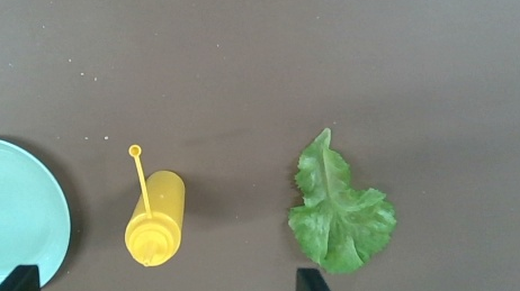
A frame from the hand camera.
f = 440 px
Operator: What's the approach-axis offset to the lettuce at <341, 225> from the fingertips?
Robot: Still 324 mm.
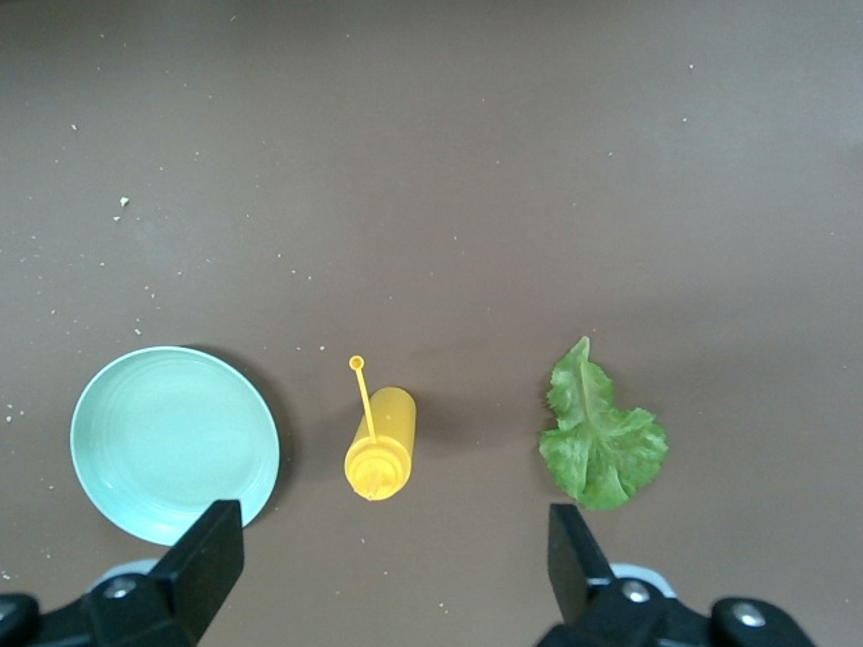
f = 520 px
Operator: What's the approach-axis offset to the mint-green plate at <175, 434> from the fingertips?
Robot: Still 339 mm.
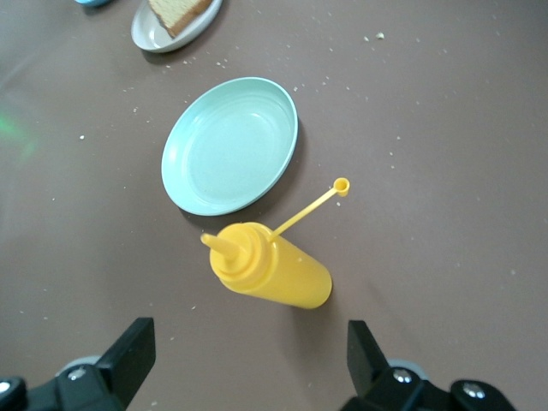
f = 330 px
Operator: What's the approach-axis offset to the yellow squeeze bottle at <258, 265> from the fingertips?
Robot: Still 37 mm.
